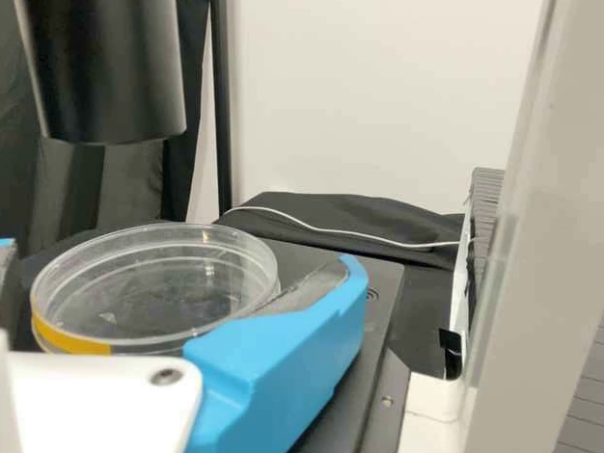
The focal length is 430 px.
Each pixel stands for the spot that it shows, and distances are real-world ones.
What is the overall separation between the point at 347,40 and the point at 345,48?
13 mm

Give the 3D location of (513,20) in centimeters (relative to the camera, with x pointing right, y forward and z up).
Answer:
(31.4, 64.6, 30.6)

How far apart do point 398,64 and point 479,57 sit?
0.428 ft

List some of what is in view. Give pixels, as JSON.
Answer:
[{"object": "microscope stage", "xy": [386, 280]}]

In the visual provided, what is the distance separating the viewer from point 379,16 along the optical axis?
28.83 inches

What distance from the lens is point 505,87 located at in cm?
68.7

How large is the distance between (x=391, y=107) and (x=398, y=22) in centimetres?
13.8

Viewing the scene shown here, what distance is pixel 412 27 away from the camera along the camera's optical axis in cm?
71.6

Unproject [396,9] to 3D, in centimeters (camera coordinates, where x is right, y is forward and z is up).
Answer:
(15.4, 71.6, 35.7)

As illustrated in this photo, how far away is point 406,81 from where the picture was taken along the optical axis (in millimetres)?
755

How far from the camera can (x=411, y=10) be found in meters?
0.706

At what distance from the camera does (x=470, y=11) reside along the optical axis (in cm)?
66.8

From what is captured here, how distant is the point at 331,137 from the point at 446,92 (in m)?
0.228

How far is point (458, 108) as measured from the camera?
0.733 meters

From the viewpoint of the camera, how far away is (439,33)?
70.1 centimetres
